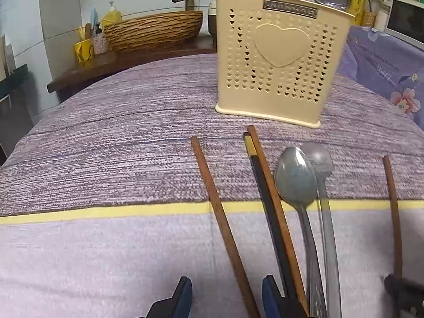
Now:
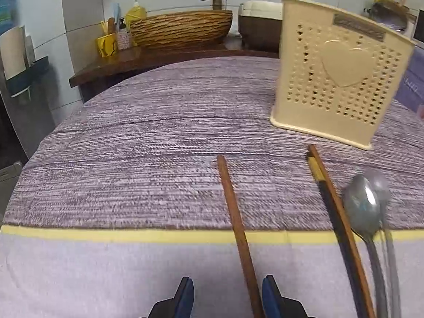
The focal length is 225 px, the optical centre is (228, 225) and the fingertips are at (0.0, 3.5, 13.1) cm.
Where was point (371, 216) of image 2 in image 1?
[303, 186]
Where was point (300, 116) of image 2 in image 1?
[242, 100]
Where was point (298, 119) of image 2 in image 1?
[241, 103]
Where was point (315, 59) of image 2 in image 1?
[249, 45]
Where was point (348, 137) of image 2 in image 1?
[293, 117]
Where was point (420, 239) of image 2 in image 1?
[368, 209]
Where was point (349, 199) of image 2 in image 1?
[279, 171]
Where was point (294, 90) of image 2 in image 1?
[232, 77]
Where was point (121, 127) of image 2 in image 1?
[82, 126]
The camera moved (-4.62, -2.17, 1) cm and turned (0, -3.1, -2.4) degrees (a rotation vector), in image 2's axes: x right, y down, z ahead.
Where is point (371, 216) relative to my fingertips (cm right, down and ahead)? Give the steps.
Match in image 1: (303, 186)
Lens distortion: too large to triangulate
Estimated depth: about 15.2 cm
Right of the camera: about 11.3 cm
Down from the camera: about -0.7 cm
From the fingertips = (right, down, depth) - fingertips = (11.3, -0.7, 15.2) - (0.0, 3.5, 13.1) = (11.3, -4.2, 2.1) cm
Is that point where the fingertips would close? no
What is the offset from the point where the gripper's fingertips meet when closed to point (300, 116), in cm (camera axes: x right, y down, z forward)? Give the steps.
Match in image 1: (242, 100)
Lens distortion: too large to triangulate
Estimated depth: about 22.4 cm
Right of the camera: about 8.2 cm
Down from the camera: about -12.3 cm
From the fingertips = (right, down, depth) - fingertips = (8.2, -12.3, 22.4) - (0.0, 3.5, 13.1) = (8.2, -15.8, 9.3) cm
Is that point where the fingertips would close? no
